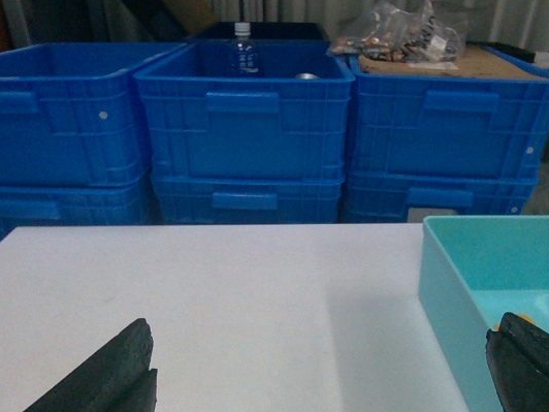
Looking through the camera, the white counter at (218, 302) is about 19.2 inches away.
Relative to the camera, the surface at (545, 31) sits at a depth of 78.3 inches.
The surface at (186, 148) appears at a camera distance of 25.6 inches.
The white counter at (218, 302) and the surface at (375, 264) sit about 8.3 inches from each other.
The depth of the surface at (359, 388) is 14.6 inches.
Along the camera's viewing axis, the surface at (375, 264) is 21.6 inches out.
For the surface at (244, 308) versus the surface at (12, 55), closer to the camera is the surface at (244, 308).
